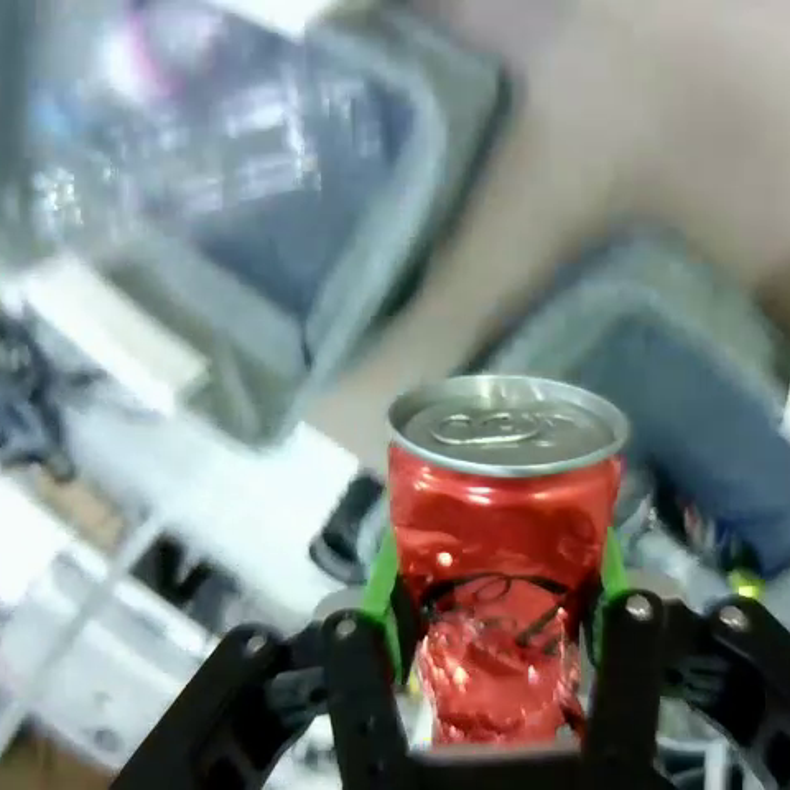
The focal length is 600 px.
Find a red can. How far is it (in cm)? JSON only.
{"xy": [502, 461], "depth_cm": 11.2}
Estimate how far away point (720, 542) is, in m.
0.32
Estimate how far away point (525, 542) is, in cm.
11.2
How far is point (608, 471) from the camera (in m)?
0.12
